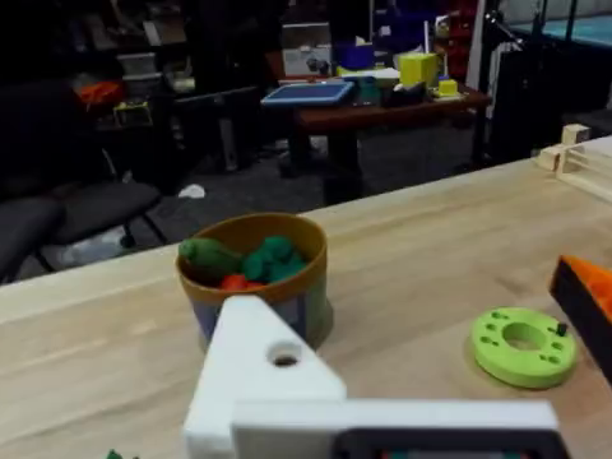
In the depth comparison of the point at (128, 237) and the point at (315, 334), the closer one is the point at (315, 334).
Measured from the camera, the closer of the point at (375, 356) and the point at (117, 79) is the point at (375, 356).
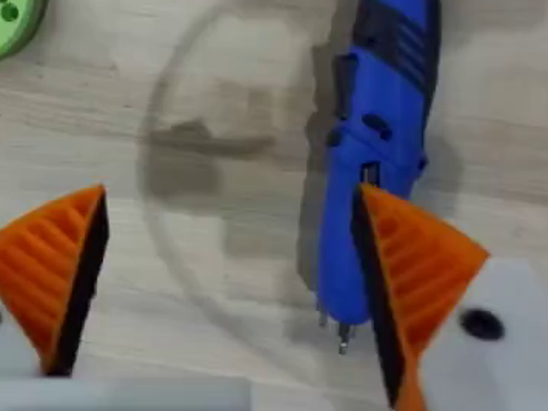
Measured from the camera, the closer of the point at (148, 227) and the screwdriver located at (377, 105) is the screwdriver located at (377, 105).
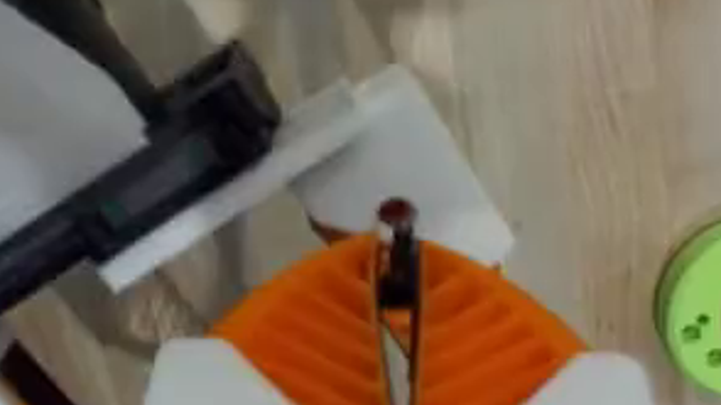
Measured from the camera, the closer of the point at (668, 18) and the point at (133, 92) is the point at (133, 92).
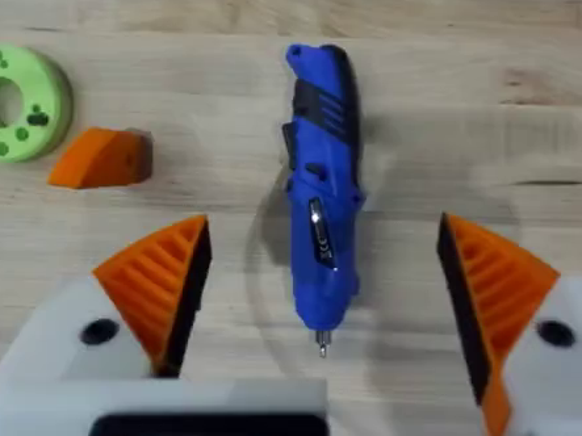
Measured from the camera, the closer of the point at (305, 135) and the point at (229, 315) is the point at (305, 135).
